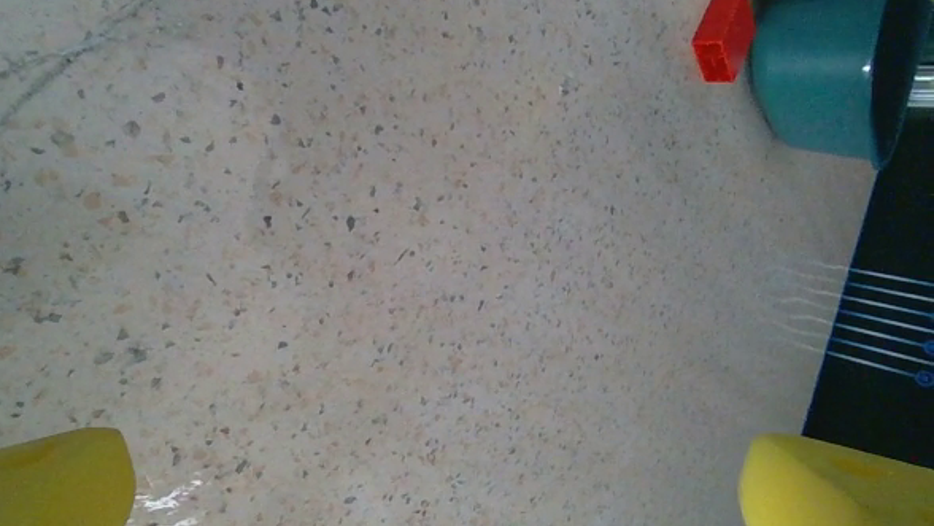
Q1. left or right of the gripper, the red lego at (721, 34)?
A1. Right.

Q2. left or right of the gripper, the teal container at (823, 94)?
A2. Right.

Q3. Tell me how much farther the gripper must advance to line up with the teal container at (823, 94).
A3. 285 millimeters.

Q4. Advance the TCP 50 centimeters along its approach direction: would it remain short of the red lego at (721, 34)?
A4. Nope.

